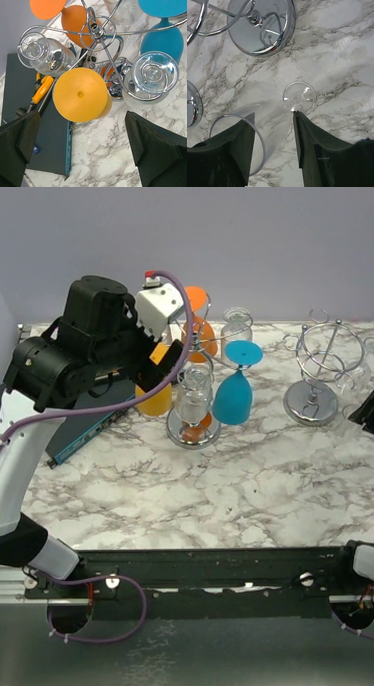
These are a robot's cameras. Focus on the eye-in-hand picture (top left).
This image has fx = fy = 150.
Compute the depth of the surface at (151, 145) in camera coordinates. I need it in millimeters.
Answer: Around 93 millimeters
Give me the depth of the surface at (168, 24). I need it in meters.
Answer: Around 0.25 meters
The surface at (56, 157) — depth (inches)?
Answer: Around 20 inches
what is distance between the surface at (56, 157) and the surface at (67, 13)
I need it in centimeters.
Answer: Around 44 centimeters
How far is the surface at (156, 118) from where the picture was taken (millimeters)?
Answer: Around 494 millimeters
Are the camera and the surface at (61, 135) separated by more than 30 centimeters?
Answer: Yes
